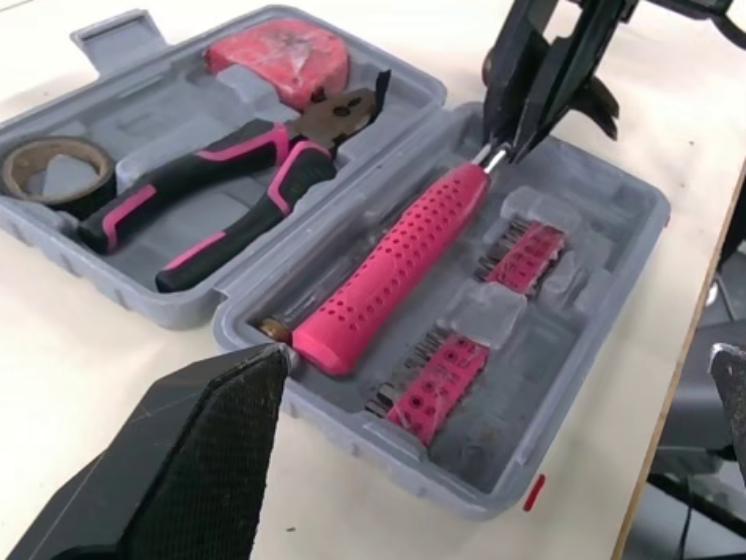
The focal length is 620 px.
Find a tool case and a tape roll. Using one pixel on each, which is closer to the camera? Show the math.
Tool case: pixel (153, 106), depth ≈ 28.5 cm
Tape roll: pixel (30, 159), depth ≈ 24.8 cm
Compare the depths: 24.8 < 28.5
Closer: tape roll
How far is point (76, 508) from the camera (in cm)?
5.8
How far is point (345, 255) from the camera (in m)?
0.25
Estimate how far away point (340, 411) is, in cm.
19.8
